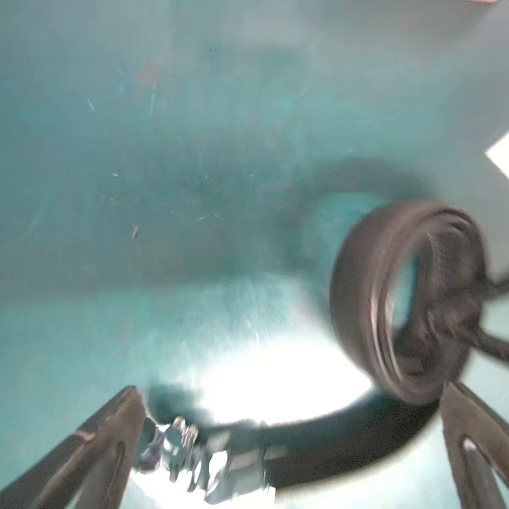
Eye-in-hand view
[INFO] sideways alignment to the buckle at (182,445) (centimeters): left 6.4
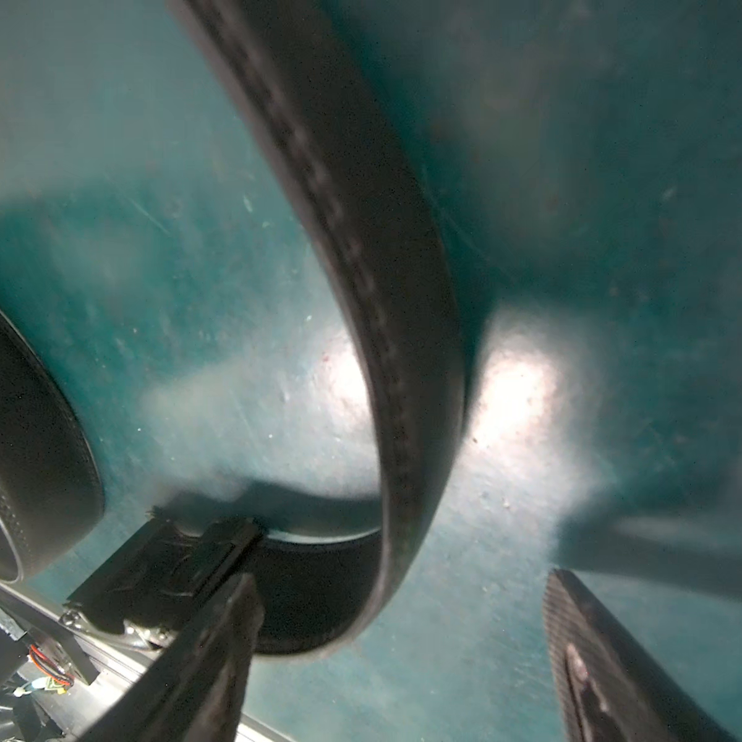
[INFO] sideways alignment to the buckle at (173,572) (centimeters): left 7.9
